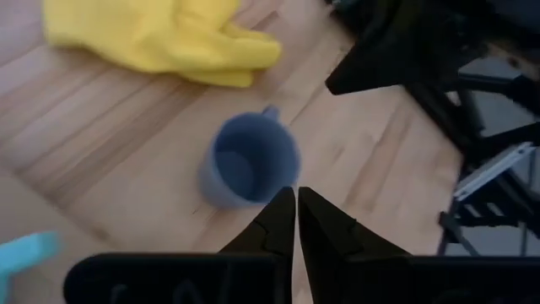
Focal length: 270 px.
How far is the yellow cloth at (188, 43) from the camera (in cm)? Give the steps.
Actual span ≈ 25.0 cm
Edges: (50, 43), (278, 43)
Span in pixels = 278 - 50 = 228 px
Depth = focal length · actual span / span in pixels = 270 · 25.0 / 228 = 29.6 cm
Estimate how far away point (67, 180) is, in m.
0.259
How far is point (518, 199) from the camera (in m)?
0.592
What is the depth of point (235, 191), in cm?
32.8
